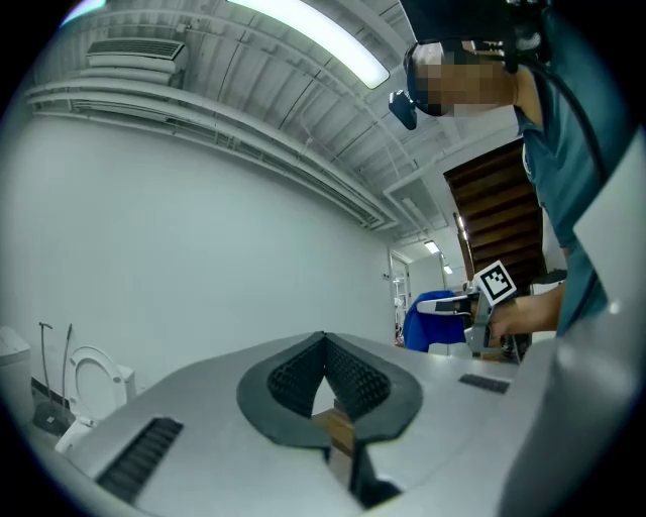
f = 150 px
[INFO] the spot at pixel (442, 249) camera range (cm): 317
[INFO] the spot at pixel (328, 179) camera range (cm): 158
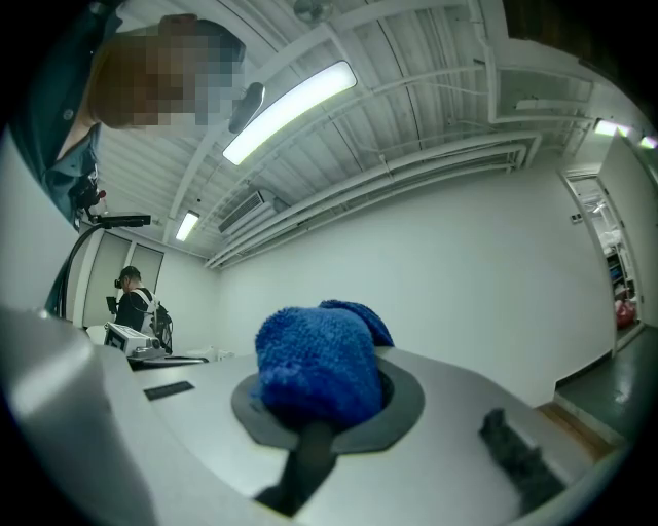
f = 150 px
[INFO] the spot at pixel (472, 225) camera range (cm): 113
[INFO] the spot at pixel (406, 159) camera range (cm): 114
